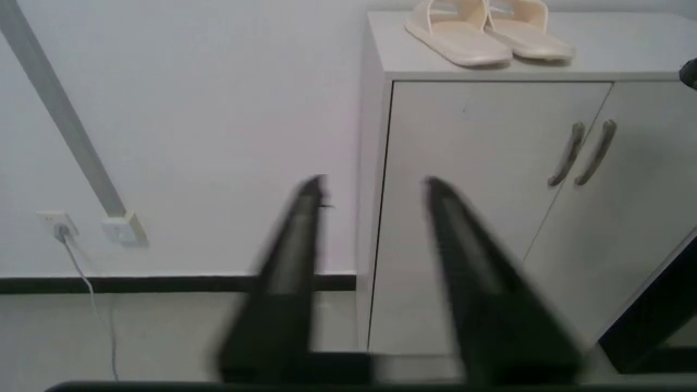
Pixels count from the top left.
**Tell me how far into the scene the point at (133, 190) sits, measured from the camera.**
85.0 cm

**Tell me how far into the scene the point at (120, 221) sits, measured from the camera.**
87.9 cm

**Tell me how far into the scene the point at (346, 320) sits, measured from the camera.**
105.7 cm

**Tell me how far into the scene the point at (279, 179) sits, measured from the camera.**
84.9 cm

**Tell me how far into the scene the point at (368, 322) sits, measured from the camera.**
74.7 cm

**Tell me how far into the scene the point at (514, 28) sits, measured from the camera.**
47.3 cm

